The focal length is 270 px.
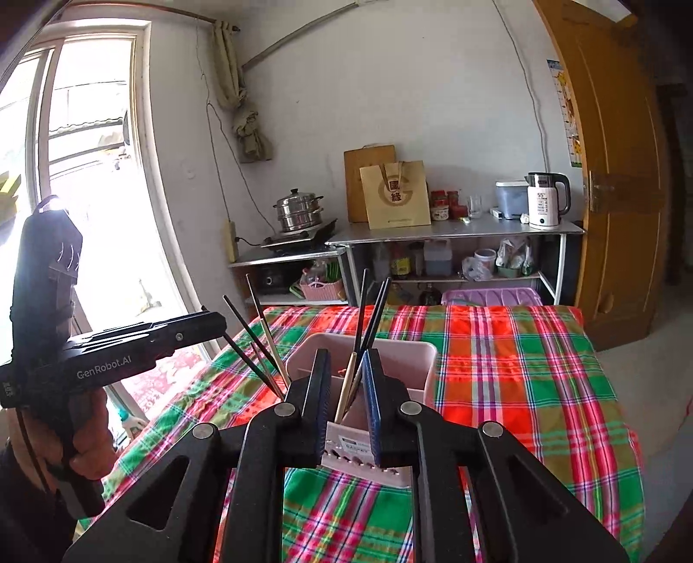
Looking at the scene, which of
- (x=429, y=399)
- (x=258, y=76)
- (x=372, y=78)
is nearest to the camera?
(x=429, y=399)

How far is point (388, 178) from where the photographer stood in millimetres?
1178

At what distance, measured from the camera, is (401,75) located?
112.4 cm

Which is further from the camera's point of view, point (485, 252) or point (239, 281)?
point (239, 281)

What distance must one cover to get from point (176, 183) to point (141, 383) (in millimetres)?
1499

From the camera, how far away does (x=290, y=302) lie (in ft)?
4.753

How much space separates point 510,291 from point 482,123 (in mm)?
942

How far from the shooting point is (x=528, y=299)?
3.660ft

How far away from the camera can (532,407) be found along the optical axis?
0.270 meters

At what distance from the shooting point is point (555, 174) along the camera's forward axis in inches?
29.81

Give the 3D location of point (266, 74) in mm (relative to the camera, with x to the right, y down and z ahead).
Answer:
(-530, -1473, 1313)

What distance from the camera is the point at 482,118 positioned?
1.089 m

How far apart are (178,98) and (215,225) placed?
32.25 inches

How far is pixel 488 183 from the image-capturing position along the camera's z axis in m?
1.239

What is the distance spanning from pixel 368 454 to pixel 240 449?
0.206m

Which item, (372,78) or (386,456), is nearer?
(386,456)

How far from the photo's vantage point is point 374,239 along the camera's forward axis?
1.143m

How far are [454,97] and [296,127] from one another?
3.222ft

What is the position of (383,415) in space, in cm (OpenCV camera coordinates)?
(1.2, 3.9, 7.7)

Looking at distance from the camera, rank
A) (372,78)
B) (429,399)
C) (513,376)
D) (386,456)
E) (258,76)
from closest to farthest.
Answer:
(386,456), (429,399), (513,376), (372,78), (258,76)

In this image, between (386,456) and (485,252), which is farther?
(485,252)

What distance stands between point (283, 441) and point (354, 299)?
1.268 m

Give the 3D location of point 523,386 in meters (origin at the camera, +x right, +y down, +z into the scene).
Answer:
(0.263, 0.141, 0.309)
